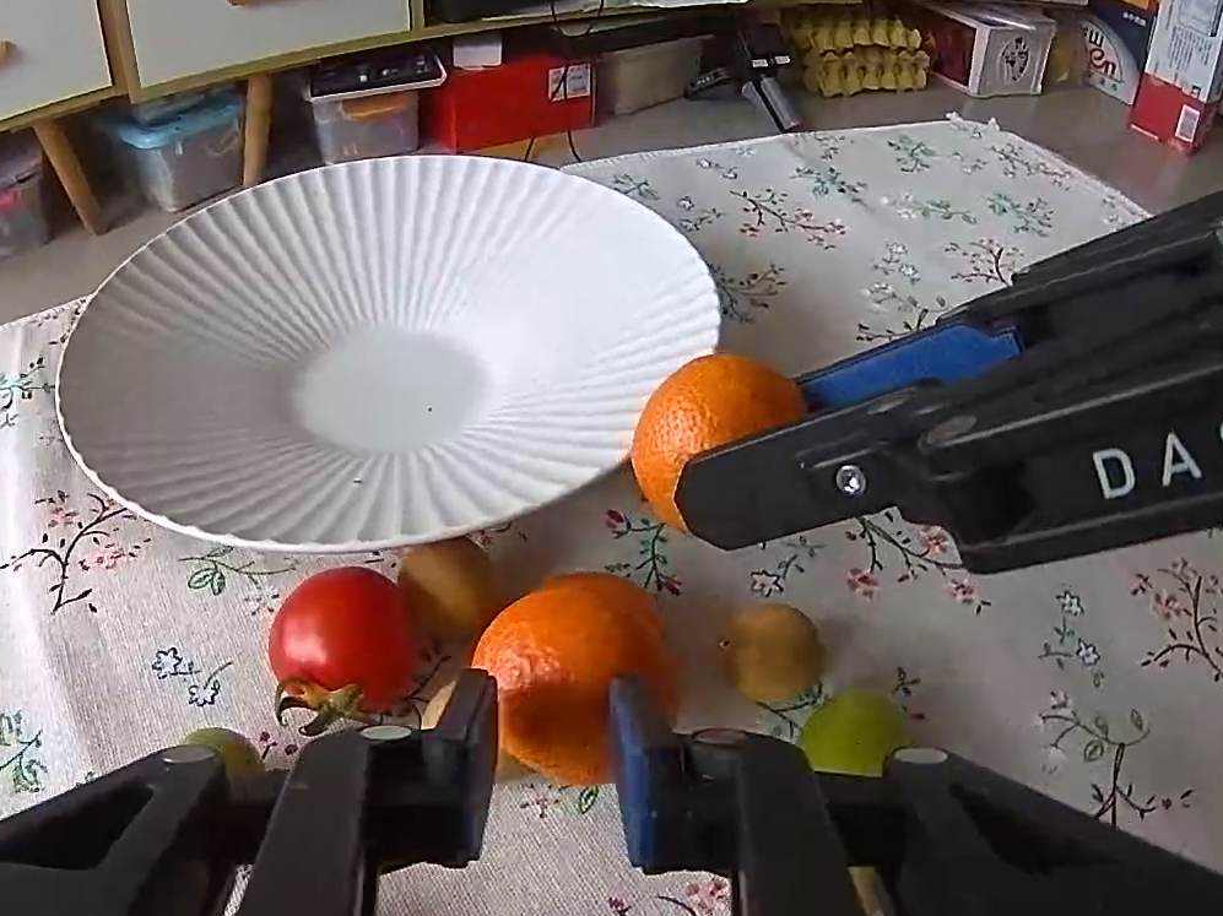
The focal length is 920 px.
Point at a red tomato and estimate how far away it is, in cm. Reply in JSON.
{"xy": [344, 628], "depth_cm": 20.7}
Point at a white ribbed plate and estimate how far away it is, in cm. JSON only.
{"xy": [405, 351], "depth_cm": 31.8}
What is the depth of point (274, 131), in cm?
118.9
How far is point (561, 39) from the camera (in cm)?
119.4
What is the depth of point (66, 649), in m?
0.229
